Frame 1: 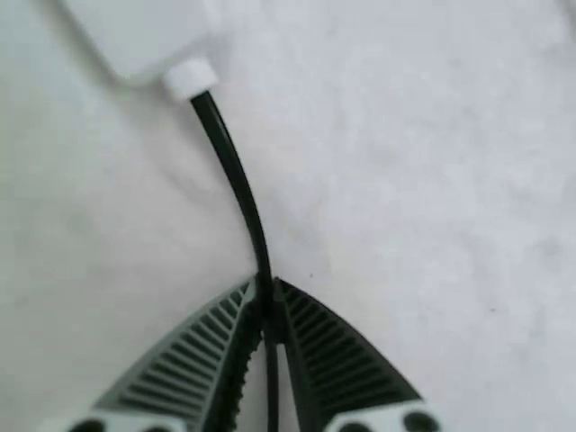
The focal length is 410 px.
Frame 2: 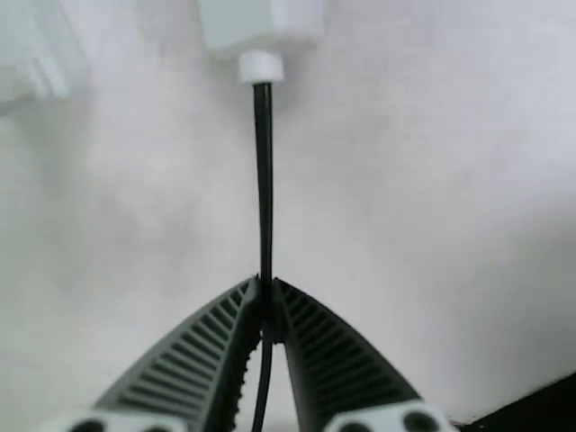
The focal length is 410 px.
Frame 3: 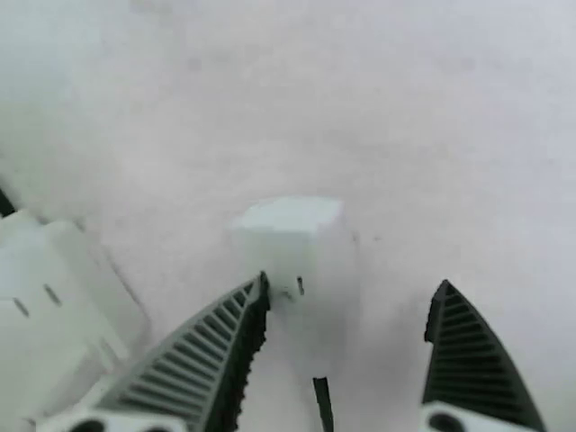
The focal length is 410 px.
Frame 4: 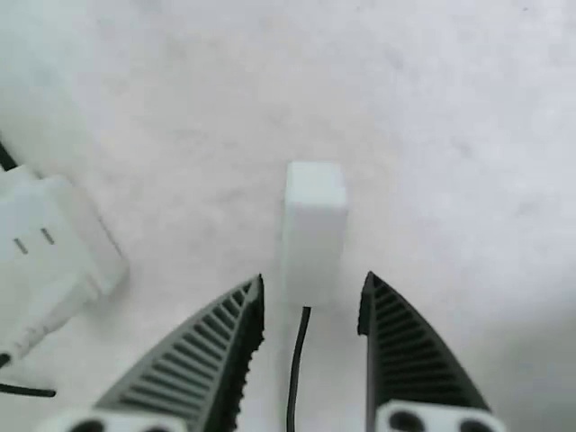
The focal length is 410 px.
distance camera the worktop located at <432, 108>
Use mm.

I'd estimate 151mm.

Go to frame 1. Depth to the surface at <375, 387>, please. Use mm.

Depth: 85mm.

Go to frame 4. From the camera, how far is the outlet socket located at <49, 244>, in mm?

Maybe 153mm.

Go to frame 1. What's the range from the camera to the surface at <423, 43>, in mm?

Depth: 105mm.

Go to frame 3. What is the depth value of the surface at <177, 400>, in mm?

About 81mm.

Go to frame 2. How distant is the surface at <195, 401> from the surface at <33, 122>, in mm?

Approximately 119mm.

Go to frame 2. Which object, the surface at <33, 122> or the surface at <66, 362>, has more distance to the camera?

My answer is the surface at <66, 362>.

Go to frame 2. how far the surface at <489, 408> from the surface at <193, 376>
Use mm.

Approximately 195mm.

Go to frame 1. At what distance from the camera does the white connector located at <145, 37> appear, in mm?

About 97mm from the camera.

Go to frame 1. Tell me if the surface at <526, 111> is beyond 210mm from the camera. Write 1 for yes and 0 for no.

0

